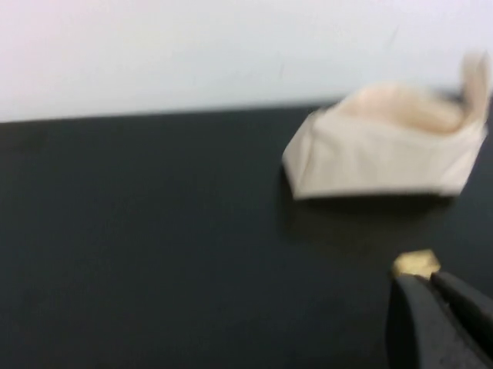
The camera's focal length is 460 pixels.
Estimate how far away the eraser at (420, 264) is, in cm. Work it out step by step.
True size ≈ 4.7 cm
Edges: (393, 264), (440, 264)
Size in pixels = 440 - 393 = 47 px
Depth = focal length * true size / size in pixels = 460 * 4.7 / 47 = 46.0 cm
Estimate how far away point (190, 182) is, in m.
0.50
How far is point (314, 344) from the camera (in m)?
0.39
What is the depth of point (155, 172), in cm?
50.6
